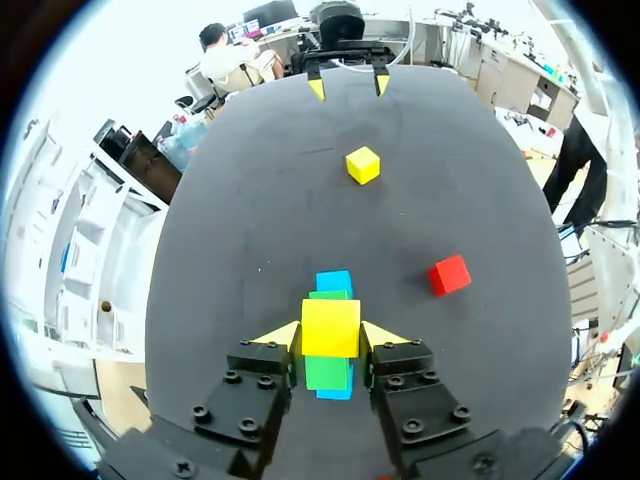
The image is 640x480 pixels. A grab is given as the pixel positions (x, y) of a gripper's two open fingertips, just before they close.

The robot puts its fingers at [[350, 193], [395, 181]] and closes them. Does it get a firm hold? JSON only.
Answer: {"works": false, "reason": "misses"}

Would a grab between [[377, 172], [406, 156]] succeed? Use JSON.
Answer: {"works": false, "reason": "finger_hits_object"}

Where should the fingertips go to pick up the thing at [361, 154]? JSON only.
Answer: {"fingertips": [[342, 176], [384, 164]]}

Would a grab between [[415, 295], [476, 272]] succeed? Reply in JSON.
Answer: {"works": true}

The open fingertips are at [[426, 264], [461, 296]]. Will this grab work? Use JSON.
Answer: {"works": true}

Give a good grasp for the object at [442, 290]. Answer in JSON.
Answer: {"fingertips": [[420, 285], [468, 271]]}

